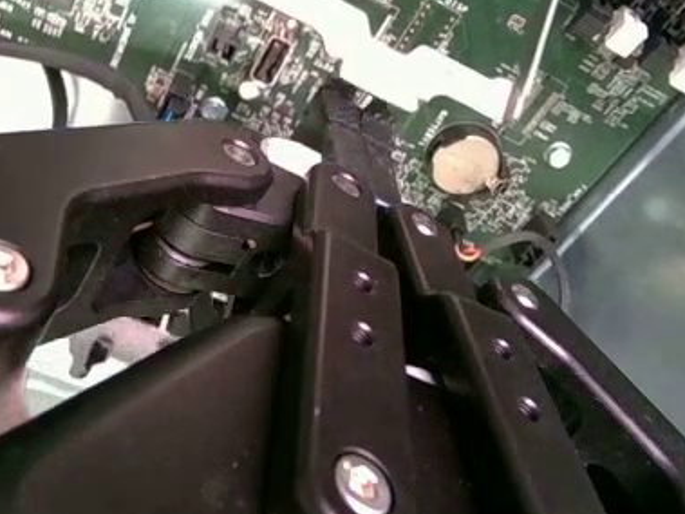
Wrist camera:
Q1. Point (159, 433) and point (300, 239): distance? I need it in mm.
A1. 44 millimeters

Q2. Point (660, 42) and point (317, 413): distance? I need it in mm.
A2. 146 millimeters

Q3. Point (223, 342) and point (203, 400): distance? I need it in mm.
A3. 10 millimeters

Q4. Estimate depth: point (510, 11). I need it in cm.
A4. 18.6 centimeters

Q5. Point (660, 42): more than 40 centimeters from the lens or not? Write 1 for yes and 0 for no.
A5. 0

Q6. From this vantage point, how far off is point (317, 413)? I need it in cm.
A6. 7.0 centimeters

